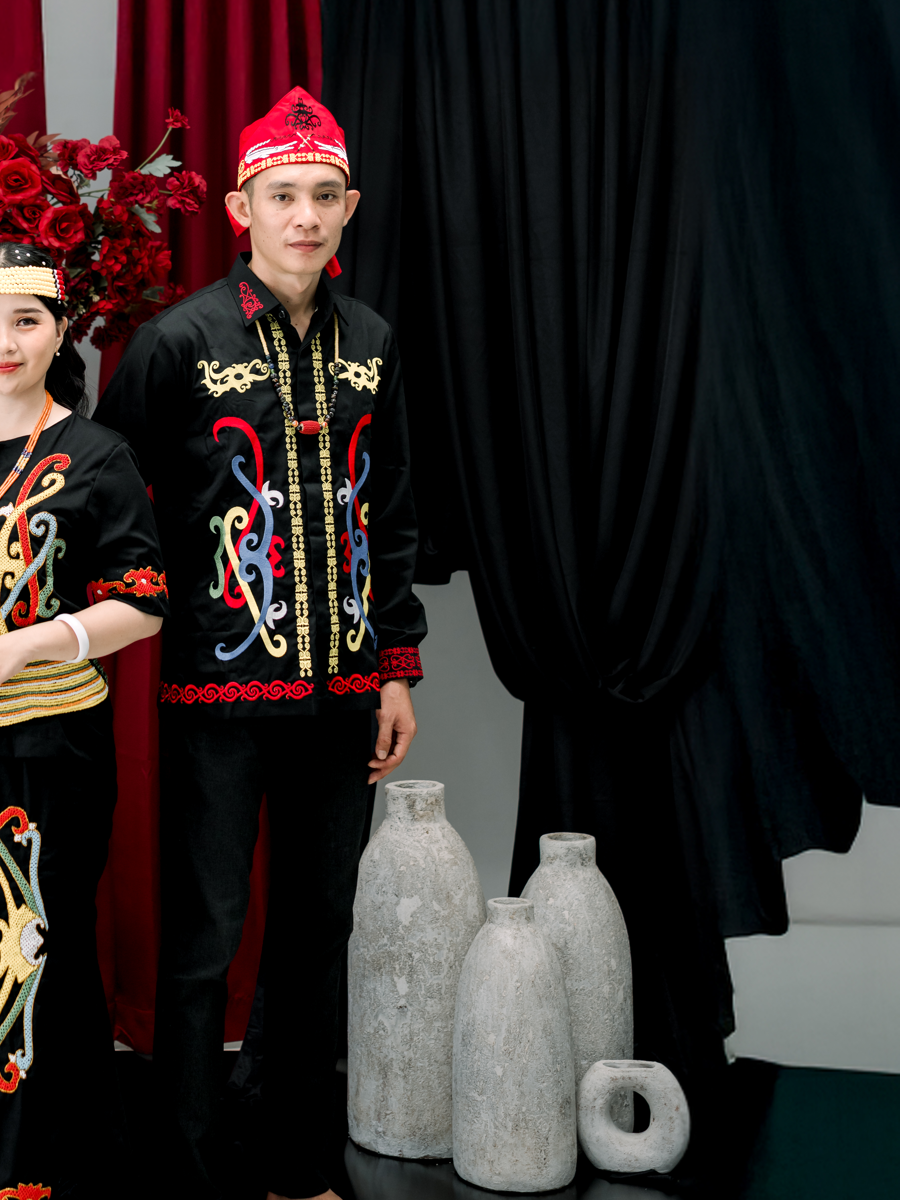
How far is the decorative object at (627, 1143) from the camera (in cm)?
520.0
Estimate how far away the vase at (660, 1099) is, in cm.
520.0
